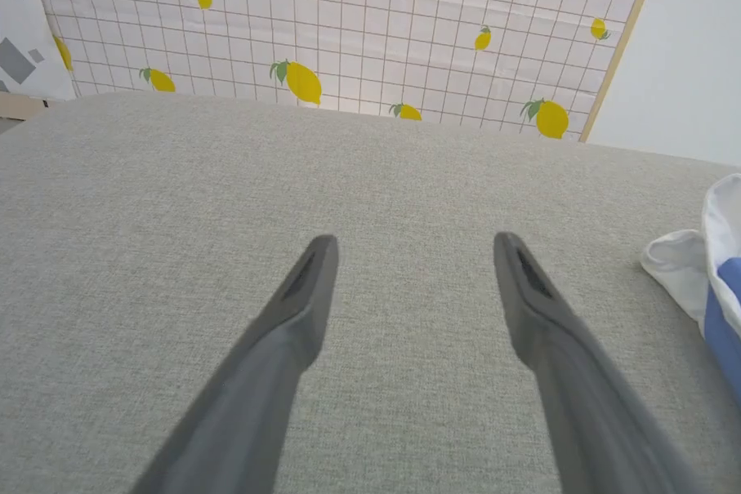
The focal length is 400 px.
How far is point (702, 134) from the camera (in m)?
1.139
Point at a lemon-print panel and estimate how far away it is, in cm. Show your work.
Location: (338, 20)
Endpoints: (60, 39), (626, 39)
Size in pixels = 626 - 60 = 566 px
Real size: about 128.5 cm
Distance from the camera = focal length * real size / size in pixels = 400 * 128.5 / 566 = 90.8 cm
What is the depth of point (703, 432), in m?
0.192
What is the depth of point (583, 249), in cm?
28.5
